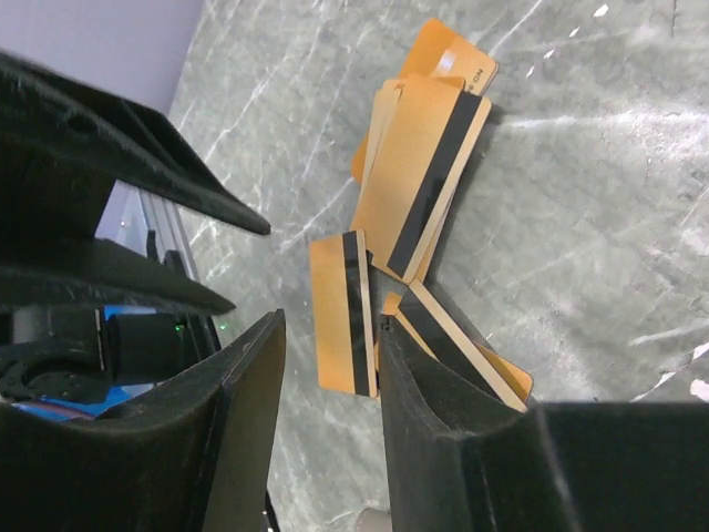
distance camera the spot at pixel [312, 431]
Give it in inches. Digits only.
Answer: 11.3
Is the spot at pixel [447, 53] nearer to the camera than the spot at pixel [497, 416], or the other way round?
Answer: spot at pixel [497, 416]
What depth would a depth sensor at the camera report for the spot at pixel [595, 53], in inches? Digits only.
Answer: 6.6
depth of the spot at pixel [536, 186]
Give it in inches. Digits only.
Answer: 7.2
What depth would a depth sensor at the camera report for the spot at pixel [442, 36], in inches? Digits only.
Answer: 8.7
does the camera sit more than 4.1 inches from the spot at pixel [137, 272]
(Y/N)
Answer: Y
